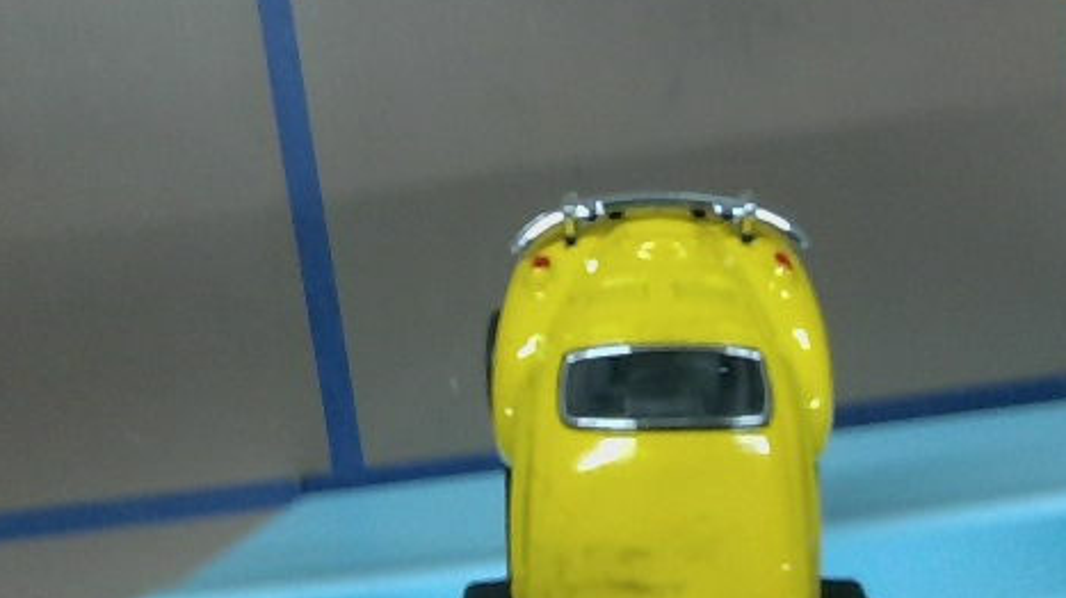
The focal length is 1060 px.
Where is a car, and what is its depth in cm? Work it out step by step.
Pixel: (660, 357)
Edges: (509, 501), (817, 497)
Span in pixels = sqrt((817 - 509)**2 + (501 - 497)**2) = 308 px
Real span ~ 4.0 cm
Distance from the camera = focal length * real span / span in pixels = 1060 * 4.0 / 308 = 13.8 cm
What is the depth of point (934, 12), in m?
0.310
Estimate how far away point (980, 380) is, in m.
0.317
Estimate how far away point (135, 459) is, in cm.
32.8
